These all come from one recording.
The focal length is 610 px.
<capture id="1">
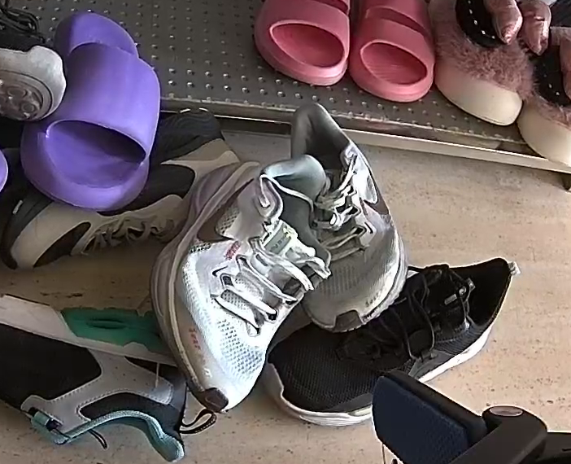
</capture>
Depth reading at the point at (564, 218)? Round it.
about 29 inches
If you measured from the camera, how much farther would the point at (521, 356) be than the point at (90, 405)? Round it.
about 8 inches
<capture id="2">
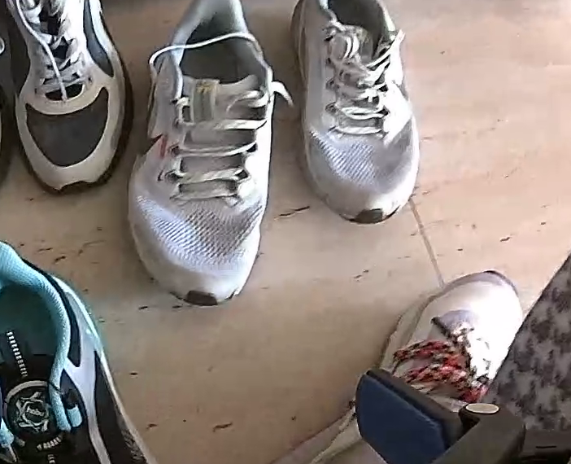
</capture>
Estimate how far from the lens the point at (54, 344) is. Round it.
about 12 inches
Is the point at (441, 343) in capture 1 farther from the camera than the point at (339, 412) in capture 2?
yes
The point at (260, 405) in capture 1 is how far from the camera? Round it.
about 19 inches
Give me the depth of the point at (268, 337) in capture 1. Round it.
about 18 inches
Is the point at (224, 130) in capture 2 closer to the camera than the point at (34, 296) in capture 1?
yes
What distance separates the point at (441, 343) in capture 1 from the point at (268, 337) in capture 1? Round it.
about 6 inches
